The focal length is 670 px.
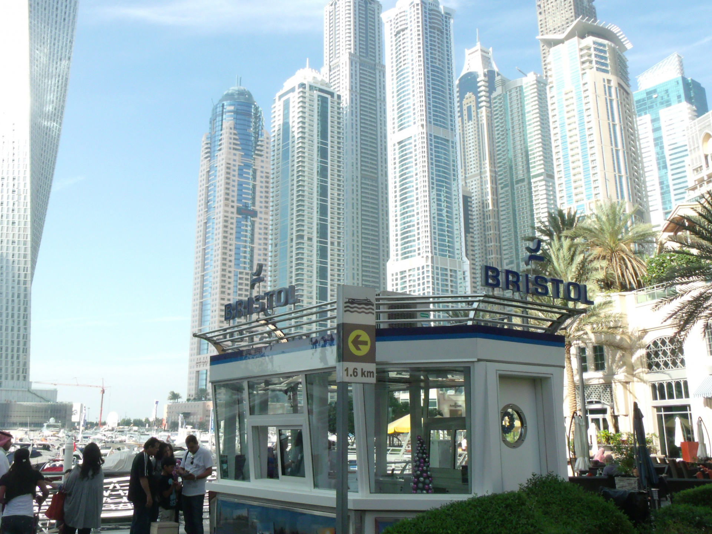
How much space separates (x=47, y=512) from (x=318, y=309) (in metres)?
5.13

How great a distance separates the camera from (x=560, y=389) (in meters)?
12.0

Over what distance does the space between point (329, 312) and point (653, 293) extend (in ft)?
88.6

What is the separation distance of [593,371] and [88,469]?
33.1 m

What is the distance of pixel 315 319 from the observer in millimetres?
12033

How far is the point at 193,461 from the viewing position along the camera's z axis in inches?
454

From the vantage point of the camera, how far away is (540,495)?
27.9 feet

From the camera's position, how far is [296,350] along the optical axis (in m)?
12.1

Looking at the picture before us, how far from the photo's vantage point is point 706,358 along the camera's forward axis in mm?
32103

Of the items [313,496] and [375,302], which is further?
[313,496]

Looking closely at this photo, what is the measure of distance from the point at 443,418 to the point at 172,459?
4.56 metres

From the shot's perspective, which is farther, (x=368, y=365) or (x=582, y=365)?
(x=582, y=365)

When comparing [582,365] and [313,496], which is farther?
[582,365]

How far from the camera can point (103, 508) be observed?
16584 millimetres

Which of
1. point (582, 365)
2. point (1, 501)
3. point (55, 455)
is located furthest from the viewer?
point (55, 455)

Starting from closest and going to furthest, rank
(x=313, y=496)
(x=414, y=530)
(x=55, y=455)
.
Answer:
(x=414, y=530), (x=313, y=496), (x=55, y=455)

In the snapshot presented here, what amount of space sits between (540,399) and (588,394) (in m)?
28.5

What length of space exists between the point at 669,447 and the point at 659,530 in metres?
26.6

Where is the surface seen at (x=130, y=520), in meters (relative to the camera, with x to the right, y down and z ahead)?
(-5.65, 6.37, 16.79)

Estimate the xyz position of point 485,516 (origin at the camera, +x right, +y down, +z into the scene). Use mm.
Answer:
(1446, 2785, 7505)

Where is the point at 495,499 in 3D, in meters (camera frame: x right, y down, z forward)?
(1.66, 2.78, 8.03)

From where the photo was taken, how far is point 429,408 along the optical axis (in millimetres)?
11457

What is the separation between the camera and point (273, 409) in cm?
1273
